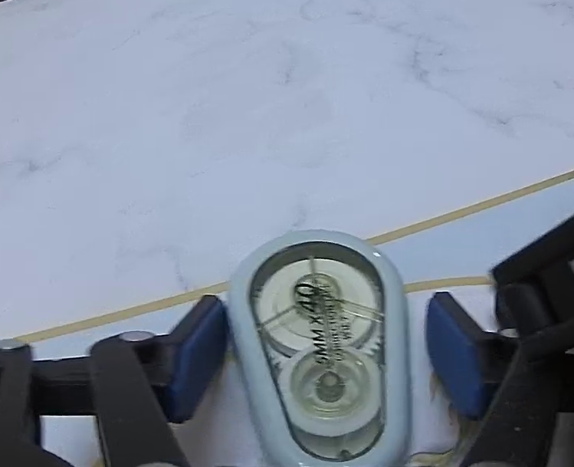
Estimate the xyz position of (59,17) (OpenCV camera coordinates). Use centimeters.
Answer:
(-15.2, -13.8, 33.8)

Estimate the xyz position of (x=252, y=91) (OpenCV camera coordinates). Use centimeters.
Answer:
(-1.7, -6.6, 26.4)

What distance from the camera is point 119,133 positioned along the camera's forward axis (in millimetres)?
246

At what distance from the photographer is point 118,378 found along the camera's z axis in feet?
0.297

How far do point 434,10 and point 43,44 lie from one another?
0.239 meters

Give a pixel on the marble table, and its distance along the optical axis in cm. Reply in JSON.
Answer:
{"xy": [255, 60], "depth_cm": 28.3}

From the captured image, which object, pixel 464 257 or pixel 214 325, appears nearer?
pixel 214 325

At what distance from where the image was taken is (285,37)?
0.984 ft

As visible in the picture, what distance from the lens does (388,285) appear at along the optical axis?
151 mm

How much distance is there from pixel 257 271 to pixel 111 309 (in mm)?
58

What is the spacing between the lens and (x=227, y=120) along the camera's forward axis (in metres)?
0.249

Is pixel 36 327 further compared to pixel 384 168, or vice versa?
pixel 384 168

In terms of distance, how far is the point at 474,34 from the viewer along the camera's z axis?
0.296 metres

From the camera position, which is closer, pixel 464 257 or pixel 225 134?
pixel 464 257

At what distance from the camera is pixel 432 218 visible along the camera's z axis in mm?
201

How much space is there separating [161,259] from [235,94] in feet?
0.331

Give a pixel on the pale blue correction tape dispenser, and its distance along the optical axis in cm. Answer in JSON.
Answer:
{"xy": [325, 349], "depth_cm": 14.5}

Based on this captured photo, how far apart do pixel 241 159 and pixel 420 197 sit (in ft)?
0.239

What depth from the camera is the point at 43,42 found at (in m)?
0.314
